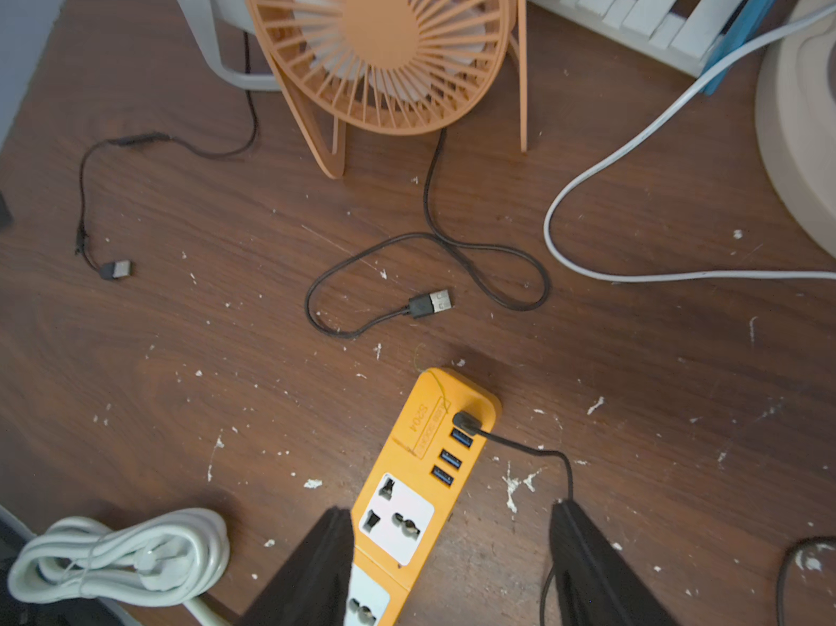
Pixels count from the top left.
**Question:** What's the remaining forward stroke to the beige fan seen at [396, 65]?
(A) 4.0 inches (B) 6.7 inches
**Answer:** (B)

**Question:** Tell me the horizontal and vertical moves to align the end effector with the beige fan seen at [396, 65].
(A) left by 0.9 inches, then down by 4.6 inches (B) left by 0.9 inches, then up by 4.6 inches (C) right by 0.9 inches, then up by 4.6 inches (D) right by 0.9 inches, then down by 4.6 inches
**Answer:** (B)

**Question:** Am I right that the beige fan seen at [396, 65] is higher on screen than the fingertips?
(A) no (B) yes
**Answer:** (B)

